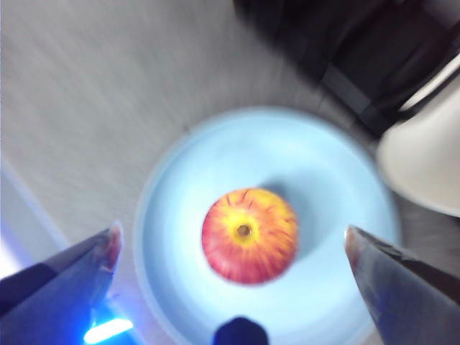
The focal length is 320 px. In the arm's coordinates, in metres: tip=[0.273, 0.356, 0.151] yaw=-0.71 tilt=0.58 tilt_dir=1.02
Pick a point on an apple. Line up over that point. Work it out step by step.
Apple: at (249, 233)
Going straight down, the gripper lands at: (246, 234)
Gap right in the picture ≈ 0.002 m
Gap up in the picture ≈ 0.001 m
Picture right, in the arm's axes = (cos(yaw), sin(yaw)) = (cos(-0.71), sin(-0.71)) = (0.758, -0.652)
Picture up, in the arm's axes = (-sin(yaw), cos(yaw)) = (0.652, 0.758)
Move = gap right × picture right + gap up × picture up = 0.002 × (0.758, -0.652) + 0.001 × (0.652, 0.758) = (0.002, -0.001) m
New position = tip + move = (0.273, 0.356) + (0.002, -0.001) = (0.275, 0.355) m
Distance to move = √(0.002² + (-0.001)²) = 0.002 m
Lined up to begin with (within 0.02 m)? 0.002 < 0.02, so yes
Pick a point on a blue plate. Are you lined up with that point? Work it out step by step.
Blue plate: at (284, 151)
Going straight down, the gripper lands at: (246, 234)
Gap right in the picture ≈ 0.029 m
Gap up in the picture ≈ 0.069 m
Picture right, in the arm's axes = (cos(yaw), sin(yaw)) = (cos(-0.71), sin(-0.71)) = (0.758, -0.652)
Picture up, in the arm's axes = (-sin(yaw), cos(yaw)) = (0.652, 0.758)
Move = gap right × picture right + gap up × picture up = 0.029 × (0.758, -0.652) + 0.069 × (0.652, 0.758) = (0.067, 0.033) m
New position = tip + move = (0.273, 0.356) + (0.067, 0.033) = (0.340, 0.389) m
Distance to move = √(0.067² + 0.033²) = 0.075 m
Lined up (within 0.02 m)? 0.075 ≥ 0.02, so no
